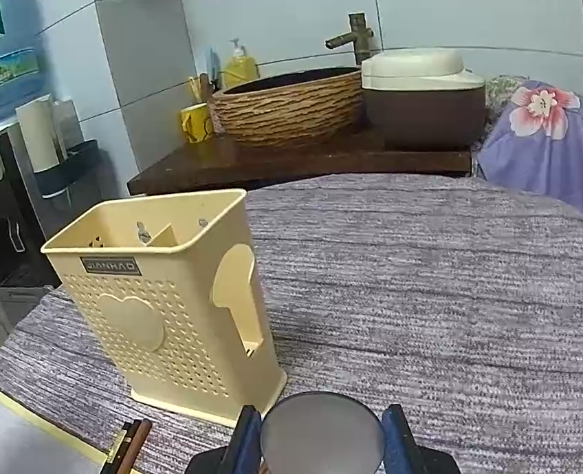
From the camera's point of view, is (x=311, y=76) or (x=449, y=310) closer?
(x=449, y=310)

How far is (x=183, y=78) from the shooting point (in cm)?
123.3

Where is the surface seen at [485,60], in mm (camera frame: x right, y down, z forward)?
(526, -520, 1036)

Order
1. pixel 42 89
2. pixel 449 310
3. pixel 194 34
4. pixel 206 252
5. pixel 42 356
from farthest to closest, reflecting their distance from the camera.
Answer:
pixel 194 34 > pixel 42 89 > pixel 42 356 > pixel 449 310 > pixel 206 252

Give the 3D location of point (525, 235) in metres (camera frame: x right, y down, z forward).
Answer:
(0.264, -0.010, 0.430)

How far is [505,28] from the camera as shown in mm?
970

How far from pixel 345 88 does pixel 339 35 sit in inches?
15.27

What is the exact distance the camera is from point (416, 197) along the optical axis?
0.57m

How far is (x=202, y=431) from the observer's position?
0.935ft

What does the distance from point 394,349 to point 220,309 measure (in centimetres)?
15.8

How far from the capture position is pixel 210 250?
0.730 ft

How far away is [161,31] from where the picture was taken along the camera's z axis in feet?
3.65

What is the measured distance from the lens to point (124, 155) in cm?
104.4

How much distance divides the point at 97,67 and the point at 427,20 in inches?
34.49

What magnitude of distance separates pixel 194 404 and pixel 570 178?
2.305ft

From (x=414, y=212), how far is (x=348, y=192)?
0.12 meters

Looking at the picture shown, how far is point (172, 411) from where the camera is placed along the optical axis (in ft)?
1.01

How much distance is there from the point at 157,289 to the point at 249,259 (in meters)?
0.06

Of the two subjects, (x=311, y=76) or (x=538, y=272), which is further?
(x=311, y=76)

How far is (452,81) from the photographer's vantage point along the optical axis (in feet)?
2.20

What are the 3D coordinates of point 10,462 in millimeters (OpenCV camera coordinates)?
(-260, 186, 278)

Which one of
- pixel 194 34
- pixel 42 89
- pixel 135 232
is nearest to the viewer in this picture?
pixel 135 232
